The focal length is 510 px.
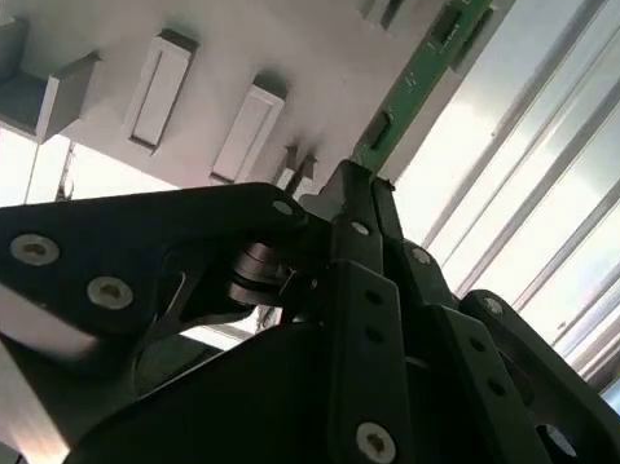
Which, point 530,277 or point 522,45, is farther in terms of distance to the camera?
point 530,277

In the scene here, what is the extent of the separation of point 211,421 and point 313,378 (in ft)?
0.061

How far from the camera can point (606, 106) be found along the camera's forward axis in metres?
0.256

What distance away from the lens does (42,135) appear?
0.739 ft

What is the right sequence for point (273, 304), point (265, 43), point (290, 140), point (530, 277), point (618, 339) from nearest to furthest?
point (273, 304)
point (265, 43)
point (290, 140)
point (530, 277)
point (618, 339)

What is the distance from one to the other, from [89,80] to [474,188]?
0.680ft

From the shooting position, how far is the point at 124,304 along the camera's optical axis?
7.5cm

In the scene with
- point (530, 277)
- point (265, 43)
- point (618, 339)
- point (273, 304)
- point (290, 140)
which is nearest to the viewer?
point (273, 304)

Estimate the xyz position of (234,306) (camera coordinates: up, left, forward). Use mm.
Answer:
(-17, 17, 114)

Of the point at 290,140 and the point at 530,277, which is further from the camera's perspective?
the point at 530,277

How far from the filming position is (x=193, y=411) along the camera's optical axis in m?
0.068

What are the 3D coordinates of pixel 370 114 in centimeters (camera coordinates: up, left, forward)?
(5.9, -3.1, 25.6)

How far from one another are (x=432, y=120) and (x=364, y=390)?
21.0 cm

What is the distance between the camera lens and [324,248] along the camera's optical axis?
0.400ft

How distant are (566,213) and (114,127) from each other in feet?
0.826

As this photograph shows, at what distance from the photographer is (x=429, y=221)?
29.5 cm

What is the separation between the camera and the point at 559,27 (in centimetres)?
23.7

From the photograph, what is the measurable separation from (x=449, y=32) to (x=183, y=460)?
0.153 m

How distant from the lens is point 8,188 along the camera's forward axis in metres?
0.292

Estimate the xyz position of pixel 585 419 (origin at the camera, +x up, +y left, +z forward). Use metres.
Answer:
(-0.036, -0.053, 0.097)

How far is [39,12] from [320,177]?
15.3cm

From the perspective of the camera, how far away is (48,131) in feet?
0.747

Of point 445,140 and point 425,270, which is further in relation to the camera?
point 445,140
